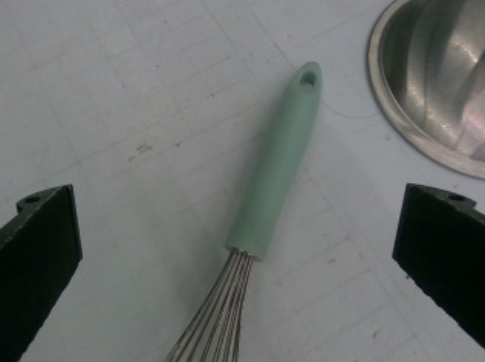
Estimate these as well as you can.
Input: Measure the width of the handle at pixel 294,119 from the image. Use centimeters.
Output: 2.0 centimetres
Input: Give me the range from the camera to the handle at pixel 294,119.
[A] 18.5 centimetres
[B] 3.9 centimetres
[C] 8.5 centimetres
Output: A
